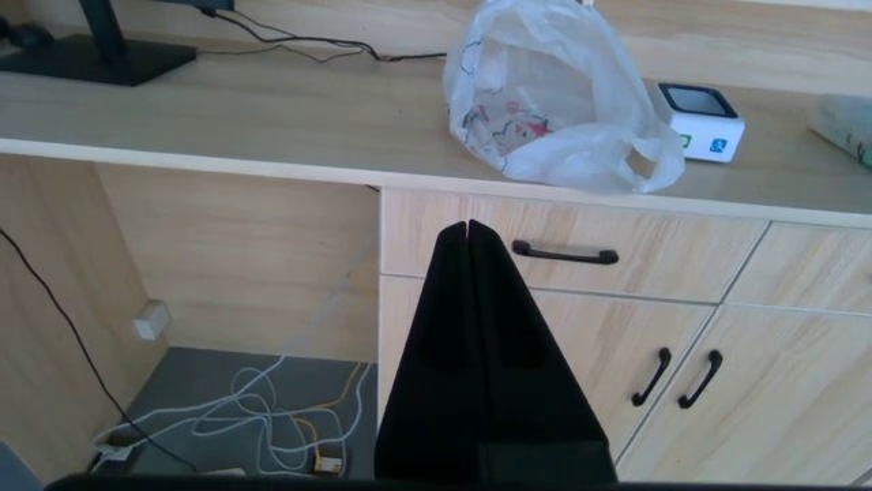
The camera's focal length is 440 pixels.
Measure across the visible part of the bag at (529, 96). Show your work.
Real size ≈ 25.3 cm
Edge pixels: (446, 96), (647, 96)
Apparent size = 647 - 446 = 201 px
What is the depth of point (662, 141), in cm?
49.0
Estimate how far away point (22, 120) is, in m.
0.482
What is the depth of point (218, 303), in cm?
133.9
